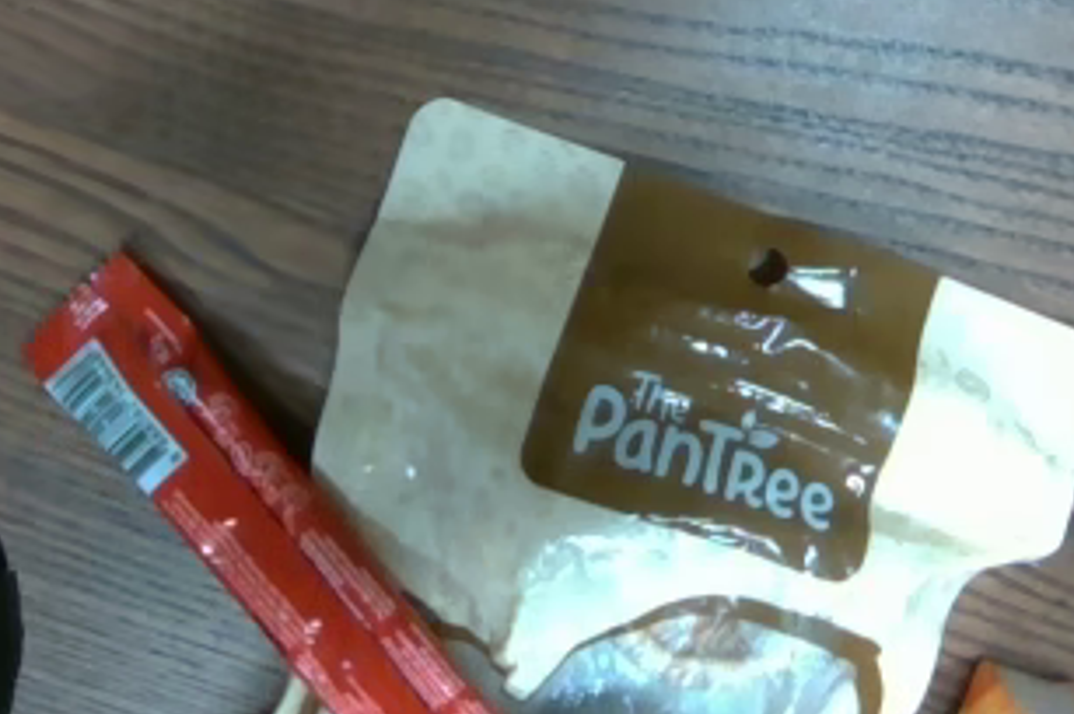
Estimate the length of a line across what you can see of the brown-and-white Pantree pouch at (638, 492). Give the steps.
Real size ~ 13.5 cm
Edges: (333, 388), (952, 600)
Size in pixels = sqrt((952 - 333)**2 + (600 - 388)**2) = 654 px
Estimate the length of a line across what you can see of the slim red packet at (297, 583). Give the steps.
Real size ~ 2.7 cm
Edges: (256, 620), (351, 537)
Size in pixels = sqrt((351 - 256)**2 + (620 - 537)**2) = 126 px
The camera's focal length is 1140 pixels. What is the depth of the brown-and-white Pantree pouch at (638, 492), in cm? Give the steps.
Distance from the camera = focal length * real size / size in pixels = 1140 * 13.5 / 654 = 23.5 cm
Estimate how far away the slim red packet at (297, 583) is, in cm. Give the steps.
Distance from the camera = focal length * real size / size in pixels = 1140 * 2.7 / 126 = 24.4 cm
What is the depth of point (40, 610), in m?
0.25
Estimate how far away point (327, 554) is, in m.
0.23
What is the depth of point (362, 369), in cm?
22.8
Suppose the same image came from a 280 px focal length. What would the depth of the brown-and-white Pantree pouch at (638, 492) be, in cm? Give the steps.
Distance from the camera = focal length * real size / size in pixels = 280 * 13.5 / 654 = 5.8 cm
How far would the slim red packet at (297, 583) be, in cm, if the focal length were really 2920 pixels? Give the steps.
Distance from the camera = focal length * real size / size in pixels = 2920 * 2.7 / 126 = 62.6 cm
